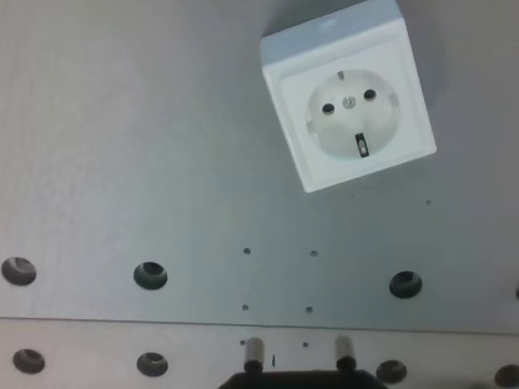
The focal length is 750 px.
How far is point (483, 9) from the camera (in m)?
0.346
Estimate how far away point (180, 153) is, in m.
0.377
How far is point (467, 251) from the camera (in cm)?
40.7
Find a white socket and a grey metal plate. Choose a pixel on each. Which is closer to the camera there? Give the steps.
White socket: pixel (341, 74), depth ≈ 31.0 cm
Grey metal plate: pixel (80, 125), depth ≈ 37.0 cm
Comparison: 31.0 < 37.0
Closer: white socket
